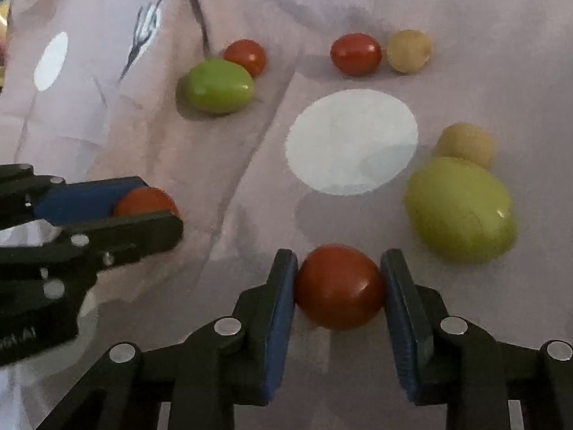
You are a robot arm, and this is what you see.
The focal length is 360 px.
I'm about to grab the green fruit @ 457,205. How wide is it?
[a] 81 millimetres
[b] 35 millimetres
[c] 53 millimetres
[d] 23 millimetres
[b]
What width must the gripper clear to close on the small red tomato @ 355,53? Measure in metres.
0.030 metres
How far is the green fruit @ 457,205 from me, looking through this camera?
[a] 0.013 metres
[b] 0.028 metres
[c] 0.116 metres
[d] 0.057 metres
[c]
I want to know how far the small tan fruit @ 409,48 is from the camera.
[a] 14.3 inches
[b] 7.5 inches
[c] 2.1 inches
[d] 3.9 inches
[b]
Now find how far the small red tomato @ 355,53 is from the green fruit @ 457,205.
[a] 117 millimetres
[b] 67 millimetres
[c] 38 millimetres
[a]
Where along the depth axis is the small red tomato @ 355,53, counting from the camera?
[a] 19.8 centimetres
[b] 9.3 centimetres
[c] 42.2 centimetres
[a]
